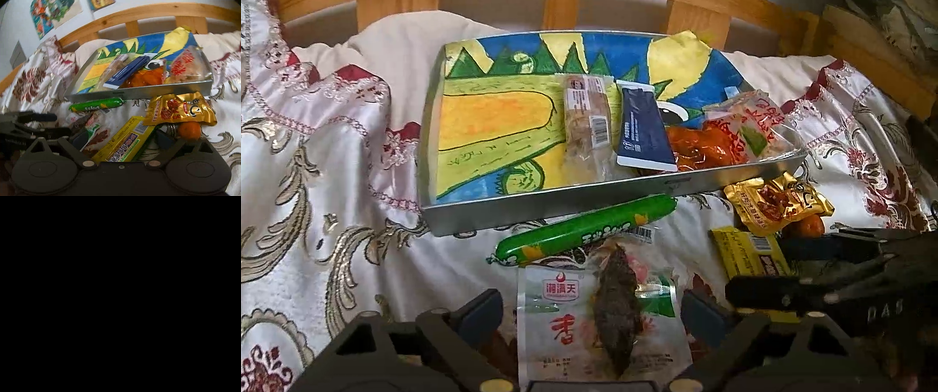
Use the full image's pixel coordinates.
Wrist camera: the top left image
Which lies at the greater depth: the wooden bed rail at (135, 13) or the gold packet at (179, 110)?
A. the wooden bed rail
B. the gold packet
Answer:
A
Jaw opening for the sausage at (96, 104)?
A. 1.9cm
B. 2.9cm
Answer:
A
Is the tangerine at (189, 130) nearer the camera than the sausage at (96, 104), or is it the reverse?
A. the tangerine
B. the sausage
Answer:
A
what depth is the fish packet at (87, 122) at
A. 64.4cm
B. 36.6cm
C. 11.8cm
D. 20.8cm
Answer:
D
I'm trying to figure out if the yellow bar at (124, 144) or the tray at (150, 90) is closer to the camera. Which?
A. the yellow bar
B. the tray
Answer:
A
